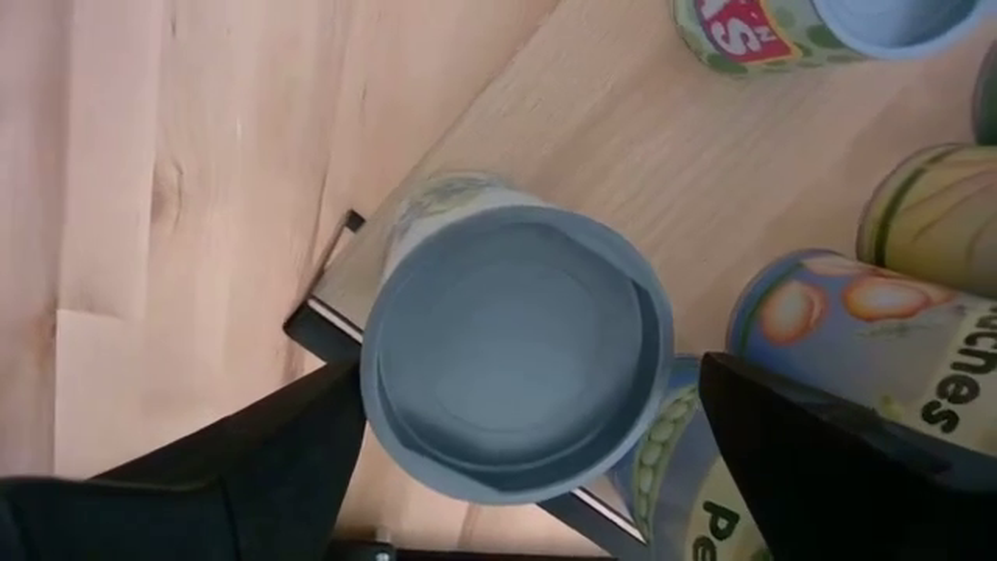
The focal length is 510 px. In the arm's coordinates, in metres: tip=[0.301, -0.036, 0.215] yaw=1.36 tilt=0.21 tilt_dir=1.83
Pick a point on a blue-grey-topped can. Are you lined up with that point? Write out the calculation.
Blue-grey-topped can: at (514, 352)
Spot straight below the gripper: (545, 371)
Offset right in the picture ≈ -0.007 m
Offset up in the picture ≈ 0.005 m
Picture right, in the arm's axes = (cos(yaw), sin(yaw)) = (cos(1.36), sin(1.36)) = (0.209, 0.978)
Picture up, in the arm's axes = (-sin(yaw), cos(yaw)) = (-0.978, 0.209)
Move = offset right × picture right + offset up × picture up = -0.007 × (0.209, 0.978) + 0.005 × (-0.978, 0.209) = (-0.006, -0.006) m
New position = tip + move = (0.301, -0.036) + (-0.006, -0.006) = (0.295, -0.042) m
Distance to move = √((-0.006)² + (-0.006)²) = 0.008 m
Lined up (within 0.02 m)? 0.008 < 0.02, so yes
